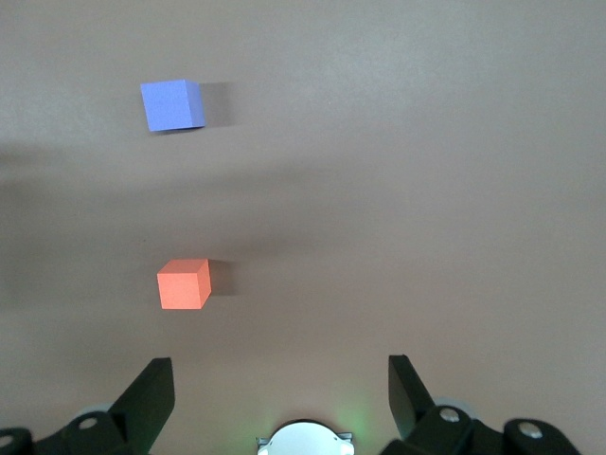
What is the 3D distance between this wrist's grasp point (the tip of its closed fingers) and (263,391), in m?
0.57

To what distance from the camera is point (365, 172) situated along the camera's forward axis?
1.807 feet

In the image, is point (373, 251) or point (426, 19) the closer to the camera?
point (426, 19)

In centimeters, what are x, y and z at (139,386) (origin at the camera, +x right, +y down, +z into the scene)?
(-5.7, 5.4, 12.4)

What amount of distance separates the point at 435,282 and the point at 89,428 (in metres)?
0.57

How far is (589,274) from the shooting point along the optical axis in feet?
1.93

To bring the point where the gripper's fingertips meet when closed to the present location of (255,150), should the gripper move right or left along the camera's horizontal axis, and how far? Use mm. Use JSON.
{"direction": "left", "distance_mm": 64}

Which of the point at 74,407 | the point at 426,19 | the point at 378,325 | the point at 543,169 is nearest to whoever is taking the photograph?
the point at 426,19

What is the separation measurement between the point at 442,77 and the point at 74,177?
56.9 centimetres

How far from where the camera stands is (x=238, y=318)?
0.63 m

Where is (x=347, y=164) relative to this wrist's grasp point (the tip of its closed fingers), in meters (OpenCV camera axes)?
(0.073, -0.156, 0.384)

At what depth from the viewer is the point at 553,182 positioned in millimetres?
546

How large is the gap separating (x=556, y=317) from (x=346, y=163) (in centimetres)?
44.3

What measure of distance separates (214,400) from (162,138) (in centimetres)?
47.9

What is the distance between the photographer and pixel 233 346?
0.65 m

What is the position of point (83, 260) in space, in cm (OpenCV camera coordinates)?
(-37.0, 5.2, 60.6)

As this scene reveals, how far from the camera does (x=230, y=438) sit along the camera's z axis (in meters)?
0.71

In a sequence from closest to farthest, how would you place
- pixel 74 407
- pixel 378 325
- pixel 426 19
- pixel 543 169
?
pixel 426 19, pixel 543 169, pixel 378 325, pixel 74 407

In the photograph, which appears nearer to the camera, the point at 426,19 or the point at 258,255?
the point at 426,19

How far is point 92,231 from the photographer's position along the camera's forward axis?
591 millimetres

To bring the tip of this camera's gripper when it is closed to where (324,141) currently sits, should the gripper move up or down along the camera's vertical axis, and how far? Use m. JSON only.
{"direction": "up", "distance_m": 0.188}

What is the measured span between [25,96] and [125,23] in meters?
0.19

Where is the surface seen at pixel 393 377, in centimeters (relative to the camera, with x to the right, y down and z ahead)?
(3.3, 5.7, 13.9)

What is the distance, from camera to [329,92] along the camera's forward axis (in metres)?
0.52

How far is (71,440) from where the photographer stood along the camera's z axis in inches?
3.79

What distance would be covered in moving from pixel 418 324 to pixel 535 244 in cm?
22.5

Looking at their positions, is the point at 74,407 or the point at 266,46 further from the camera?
the point at 74,407
